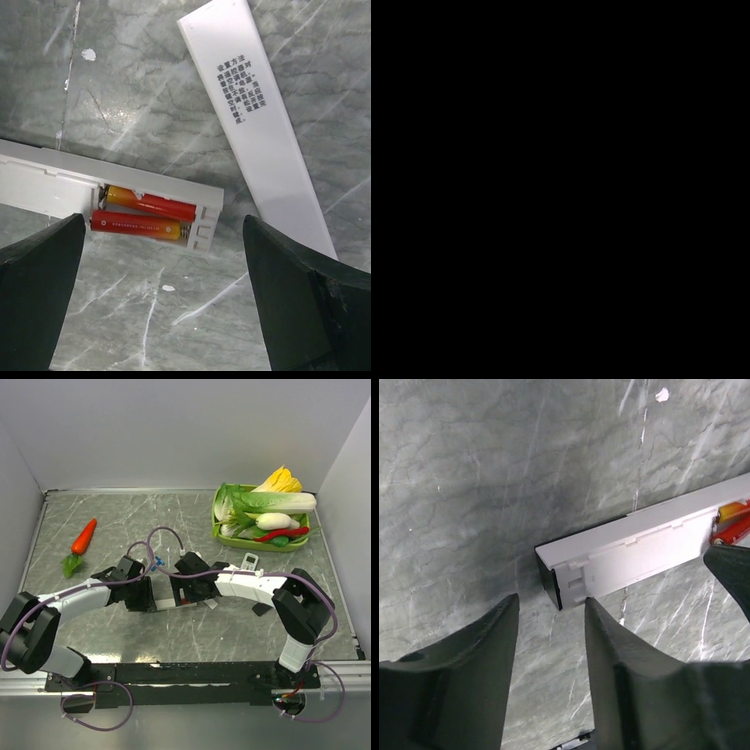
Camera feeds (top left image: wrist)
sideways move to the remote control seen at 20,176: left by 7.1 cm
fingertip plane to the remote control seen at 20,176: 1.8 cm
